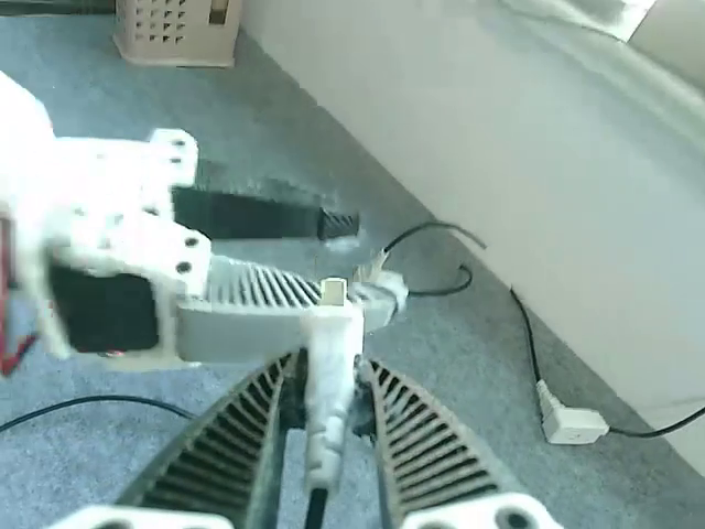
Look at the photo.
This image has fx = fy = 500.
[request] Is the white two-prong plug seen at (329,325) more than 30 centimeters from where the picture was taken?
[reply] no
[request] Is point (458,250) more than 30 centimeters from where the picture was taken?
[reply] yes
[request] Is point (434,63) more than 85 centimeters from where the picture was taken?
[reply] no
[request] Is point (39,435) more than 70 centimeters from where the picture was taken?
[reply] no
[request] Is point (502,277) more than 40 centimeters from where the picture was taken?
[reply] yes
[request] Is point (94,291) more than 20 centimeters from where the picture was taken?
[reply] no
